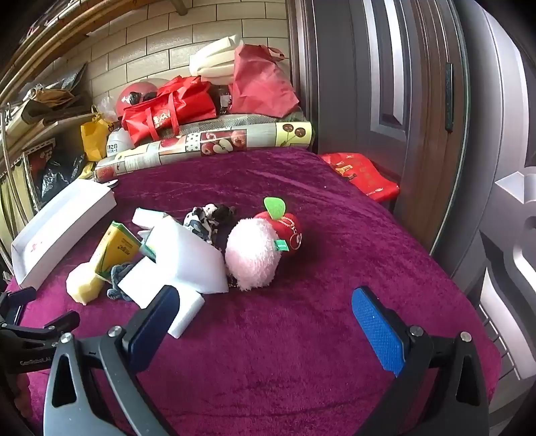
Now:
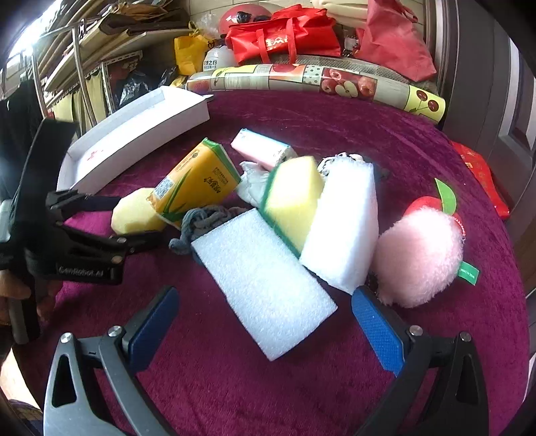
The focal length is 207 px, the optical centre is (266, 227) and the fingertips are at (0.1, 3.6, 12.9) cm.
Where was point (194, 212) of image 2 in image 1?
[115, 267]
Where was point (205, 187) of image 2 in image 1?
[119, 252]
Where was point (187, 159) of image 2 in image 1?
[104, 237]
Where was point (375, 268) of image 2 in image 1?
[228, 272]
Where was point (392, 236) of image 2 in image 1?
[227, 249]
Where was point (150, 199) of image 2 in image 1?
[89, 266]
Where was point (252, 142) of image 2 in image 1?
[145, 216]
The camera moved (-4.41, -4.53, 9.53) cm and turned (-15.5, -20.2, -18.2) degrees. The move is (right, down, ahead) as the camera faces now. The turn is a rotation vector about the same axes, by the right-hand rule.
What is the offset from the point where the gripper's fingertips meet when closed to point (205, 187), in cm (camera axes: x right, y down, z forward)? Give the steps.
Match in image 1: (119, 252)
Lens distortion: significant, but it mostly cancels in the depth
Without the rotation = (119, 252) rotated by (15.5, 20.2, 18.2) degrees = (215, 166)
Disparity in y = 166 - 187 = -21 px
Pixels from centre = 166 - 227 = -61 px
Depth = (focal length × move down - pixels from centre × move ahead) / disparity = (207 × (-4.53) - (-61) × 9.53) / (-21) = (-937.71 - (-581.33)) / (-21) = -356.38 / (-21) = 17.0 cm
Right of the camera ≈ -5.2 cm
Down from the camera ≈ -3.4 cm
From the fingertips = (right, down, depth) - fingertips = (-5.2, -3.4, 17.0) - (0.1, 3.6, 12.9) = (-5.3, -7.0, 4.1) cm
Would the fingertips close on that exact spot? no
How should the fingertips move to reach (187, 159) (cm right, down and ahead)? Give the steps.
Match in image 1: (104, 237)
Lens distortion: too large to triangulate
Depth ≈ 15.3 cm
Right of the camera ≈ -6.4 cm
Down from the camera ≈ -5.5 cm
From the fingertips = (right, down, depth) - fingertips = (-6.4, -5.5, 15.3) - (0.1, 3.6, 12.9) = (-6.5, -9.1, 2.4) cm
Would the fingertips close on that exact spot? no
